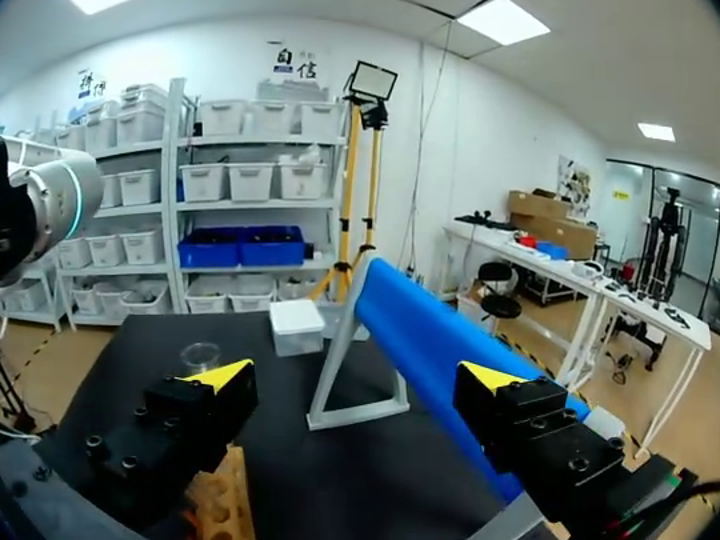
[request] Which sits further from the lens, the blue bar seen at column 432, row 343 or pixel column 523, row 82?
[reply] pixel column 523, row 82
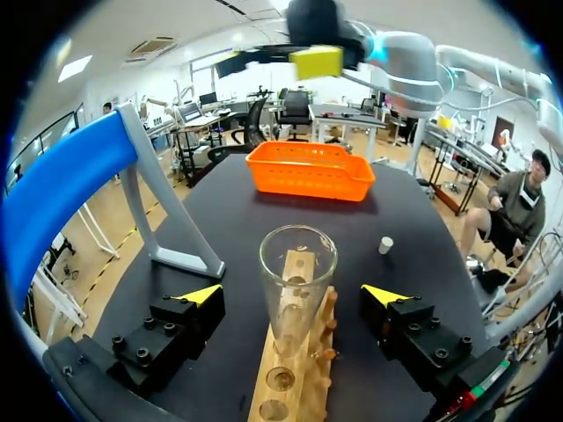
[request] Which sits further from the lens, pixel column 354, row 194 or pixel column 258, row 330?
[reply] pixel column 354, row 194
